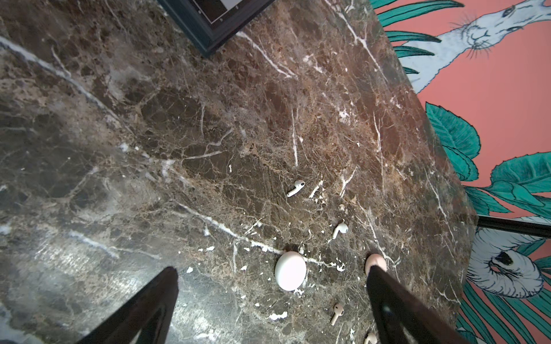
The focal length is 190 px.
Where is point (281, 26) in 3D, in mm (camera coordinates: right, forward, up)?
(19, 303, 204)

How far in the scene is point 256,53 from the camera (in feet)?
0.92

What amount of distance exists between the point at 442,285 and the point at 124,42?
33.12 inches

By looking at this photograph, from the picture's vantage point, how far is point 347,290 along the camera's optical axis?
0.36m

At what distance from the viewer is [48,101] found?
175 millimetres

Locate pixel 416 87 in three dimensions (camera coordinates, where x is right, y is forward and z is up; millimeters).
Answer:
(401, 529, 201)

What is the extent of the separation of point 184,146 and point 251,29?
0.604 feet

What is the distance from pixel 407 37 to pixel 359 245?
18.19 inches

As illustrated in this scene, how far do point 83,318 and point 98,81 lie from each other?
215 mm

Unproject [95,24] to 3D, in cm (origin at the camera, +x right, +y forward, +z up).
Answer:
(-17.4, 19.3, 13.2)

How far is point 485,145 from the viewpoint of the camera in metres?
0.55

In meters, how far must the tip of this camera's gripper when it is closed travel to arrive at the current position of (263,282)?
0.21

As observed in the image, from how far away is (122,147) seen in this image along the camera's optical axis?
20.1 centimetres

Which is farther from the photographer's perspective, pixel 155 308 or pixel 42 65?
pixel 42 65

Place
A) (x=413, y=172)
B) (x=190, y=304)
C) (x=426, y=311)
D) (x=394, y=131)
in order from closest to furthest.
(x=426, y=311), (x=190, y=304), (x=394, y=131), (x=413, y=172)

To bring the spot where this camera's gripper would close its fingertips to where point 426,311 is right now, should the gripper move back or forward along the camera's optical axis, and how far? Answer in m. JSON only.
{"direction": "back", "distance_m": 0.029}

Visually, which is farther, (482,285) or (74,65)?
(482,285)

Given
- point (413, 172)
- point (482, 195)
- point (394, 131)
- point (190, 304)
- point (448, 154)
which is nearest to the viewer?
point (190, 304)

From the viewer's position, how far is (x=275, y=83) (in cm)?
29.4

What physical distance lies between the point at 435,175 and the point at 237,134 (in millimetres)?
584

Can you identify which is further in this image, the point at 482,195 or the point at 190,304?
the point at 482,195

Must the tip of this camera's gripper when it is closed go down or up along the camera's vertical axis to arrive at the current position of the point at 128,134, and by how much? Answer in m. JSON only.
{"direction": "up", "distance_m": 0.082}

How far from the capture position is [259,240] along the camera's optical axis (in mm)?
274

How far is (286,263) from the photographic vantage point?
27.5cm

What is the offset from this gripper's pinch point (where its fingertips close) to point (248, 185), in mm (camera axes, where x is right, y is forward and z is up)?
(-29, 174, 26)

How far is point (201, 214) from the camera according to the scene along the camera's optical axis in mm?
236

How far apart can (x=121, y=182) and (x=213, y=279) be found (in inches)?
5.85
